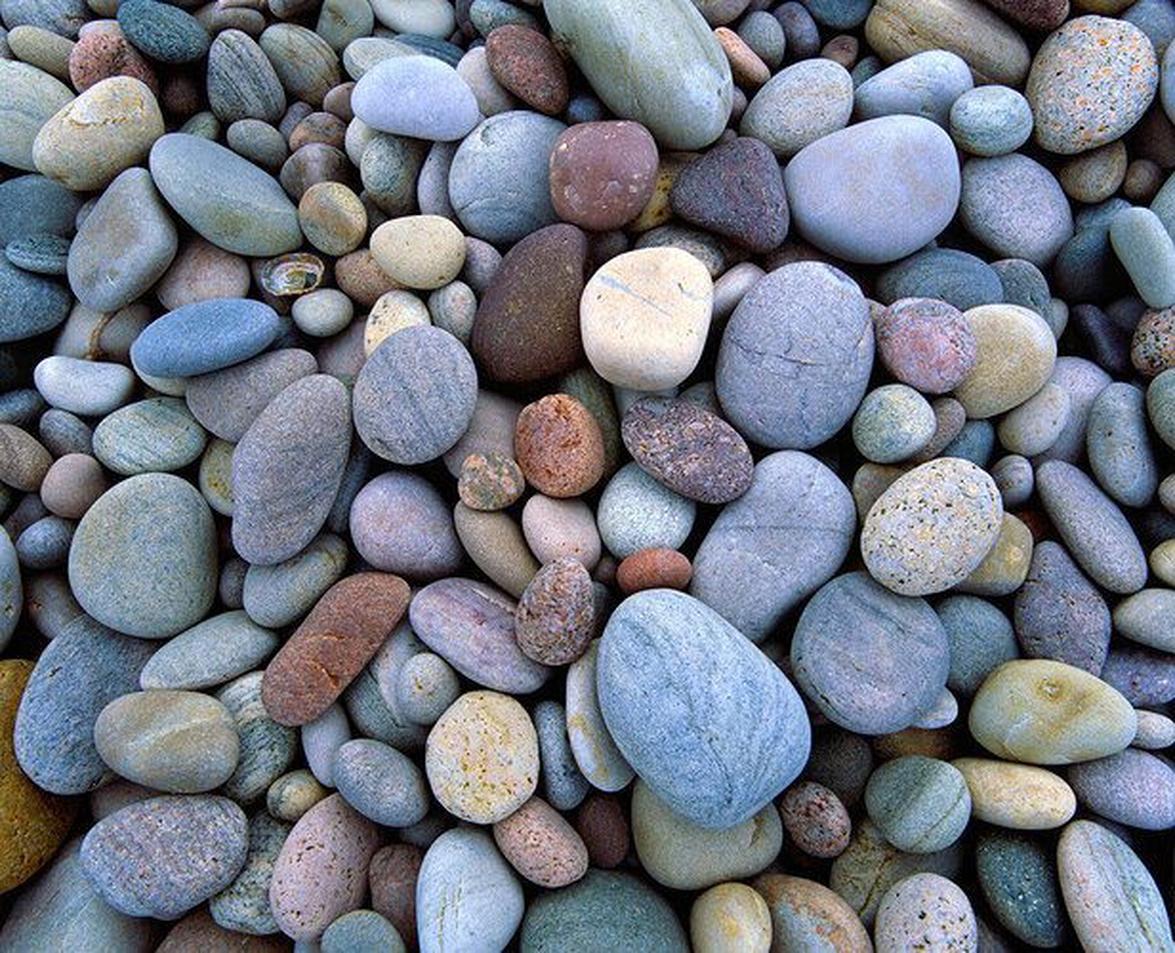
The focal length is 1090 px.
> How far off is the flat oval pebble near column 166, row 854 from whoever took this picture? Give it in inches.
It's 14.8 inches away.
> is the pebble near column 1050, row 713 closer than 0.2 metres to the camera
No
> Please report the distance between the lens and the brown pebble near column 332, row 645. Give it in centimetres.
40.0 centimetres from the camera.
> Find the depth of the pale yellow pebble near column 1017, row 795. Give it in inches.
Depth: 15.1 inches.
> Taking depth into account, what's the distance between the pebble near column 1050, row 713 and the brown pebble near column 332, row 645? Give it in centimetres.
Roughly 25.9 centimetres in a straight line.
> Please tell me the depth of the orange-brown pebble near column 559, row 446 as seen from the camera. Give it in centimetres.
Approximately 41.1 centimetres.
